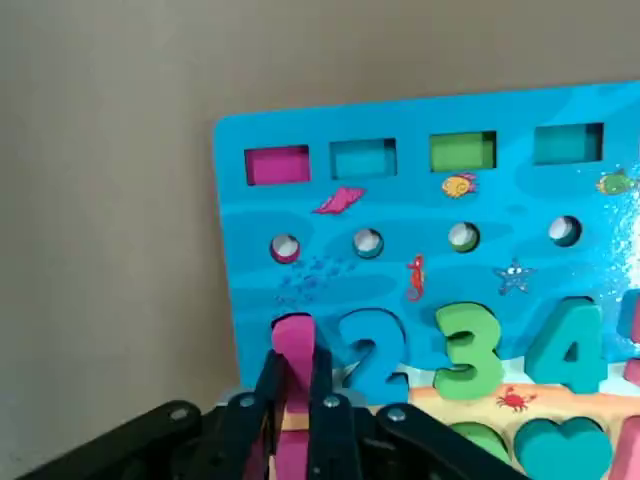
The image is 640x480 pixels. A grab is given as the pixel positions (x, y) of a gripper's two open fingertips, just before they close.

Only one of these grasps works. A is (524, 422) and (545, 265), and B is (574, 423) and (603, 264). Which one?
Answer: B

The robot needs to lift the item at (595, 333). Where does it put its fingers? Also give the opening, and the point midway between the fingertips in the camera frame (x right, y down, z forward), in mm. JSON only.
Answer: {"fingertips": [[523, 403], [616, 285]], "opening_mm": 64, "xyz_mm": [106, 43, 164]}

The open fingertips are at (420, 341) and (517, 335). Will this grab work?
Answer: Yes

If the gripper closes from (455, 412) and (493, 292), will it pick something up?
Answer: Yes

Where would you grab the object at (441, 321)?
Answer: [[444, 416], [492, 284]]

